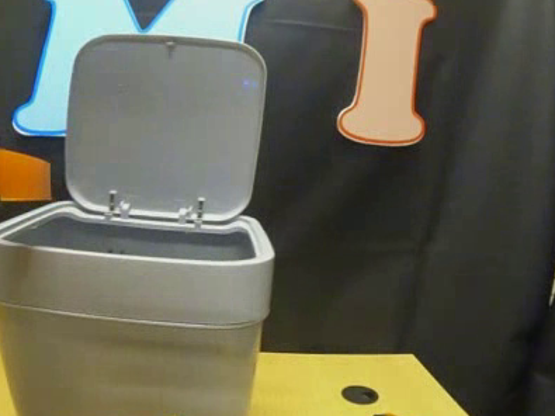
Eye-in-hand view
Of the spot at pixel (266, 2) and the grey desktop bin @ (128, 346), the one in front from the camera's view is the grey desktop bin @ (128, 346).
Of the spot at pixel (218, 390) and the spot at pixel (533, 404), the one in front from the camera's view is the spot at pixel (218, 390).
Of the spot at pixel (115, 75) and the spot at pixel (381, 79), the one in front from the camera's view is the spot at pixel (115, 75).
